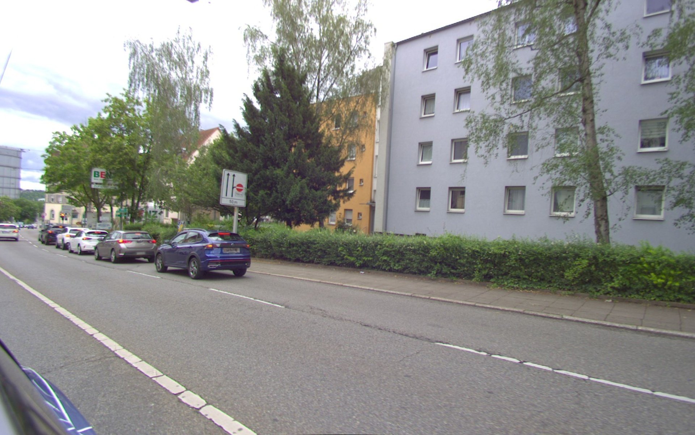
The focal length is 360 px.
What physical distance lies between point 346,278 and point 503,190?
1102 centimetres

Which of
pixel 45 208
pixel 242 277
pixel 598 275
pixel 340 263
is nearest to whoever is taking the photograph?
pixel 598 275

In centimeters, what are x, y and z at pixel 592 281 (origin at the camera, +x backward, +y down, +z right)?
(-835, 146, 578)

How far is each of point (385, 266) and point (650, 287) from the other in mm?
6647

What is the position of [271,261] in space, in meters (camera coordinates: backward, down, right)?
(-16.22, 1.96, -3.16)

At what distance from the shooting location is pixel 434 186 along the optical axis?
69.4 feet

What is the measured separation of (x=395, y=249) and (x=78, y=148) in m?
42.7

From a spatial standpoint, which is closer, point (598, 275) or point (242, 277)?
point (598, 275)

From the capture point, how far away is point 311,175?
17.5 metres

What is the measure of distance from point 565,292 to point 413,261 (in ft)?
13.4

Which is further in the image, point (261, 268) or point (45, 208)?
point (45, 208)

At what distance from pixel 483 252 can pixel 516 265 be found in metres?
0.88

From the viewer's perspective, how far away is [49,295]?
8.39 meters

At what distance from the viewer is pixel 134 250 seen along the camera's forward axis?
1598 centimetres

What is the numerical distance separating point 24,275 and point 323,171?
1227 centimetres

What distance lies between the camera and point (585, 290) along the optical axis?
330 inches

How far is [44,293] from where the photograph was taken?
28.1 feet

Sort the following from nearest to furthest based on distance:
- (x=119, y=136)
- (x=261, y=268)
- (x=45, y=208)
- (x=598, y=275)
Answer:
(x=598, y=275)
(x=261, y=268)
(x=119, y=136)
(x=45, y=208)

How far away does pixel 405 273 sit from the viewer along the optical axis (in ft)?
37.9

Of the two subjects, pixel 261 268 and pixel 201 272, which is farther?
pixel 261 268

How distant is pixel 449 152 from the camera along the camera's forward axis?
20.6m

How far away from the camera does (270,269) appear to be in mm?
14437

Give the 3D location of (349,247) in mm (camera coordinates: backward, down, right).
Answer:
(-12866, 1084, 279)
